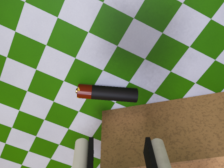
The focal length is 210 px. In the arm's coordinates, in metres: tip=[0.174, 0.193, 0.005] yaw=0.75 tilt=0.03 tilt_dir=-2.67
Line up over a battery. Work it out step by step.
Battery: at (107, 93)
Going straight down, the gripper lands at: (116, 92)
Error right in the picture ~ -0.006 m
Error up in the picture ~ -0.001 m
Picture right, in the arm's axes = (cos(yaw), sin(yaw)) = (cos(0.75), sin(0.75)) = (0.732, 0.682)
Picture up, in the arm's axes = (-sin(yaw), cos(yaw)) = (-0.682, 0.732)
Move = error right * picture right + error up * picture up = -0.006 * (0.732, 0.682) + (-0.001) * (-0.682, 0.732) = (-0.004, -0.005) m
Goal = tip + move = (0.174, 0.193) + (-0.004, -0.005) = (0.170, 0.188) m
Distance to move = sqrt((-0.004)**2 + (-0.005)**2) = 0.006 m
Lined up to begin with (within 0.02 m)? 0.006 < 0.02, so yes
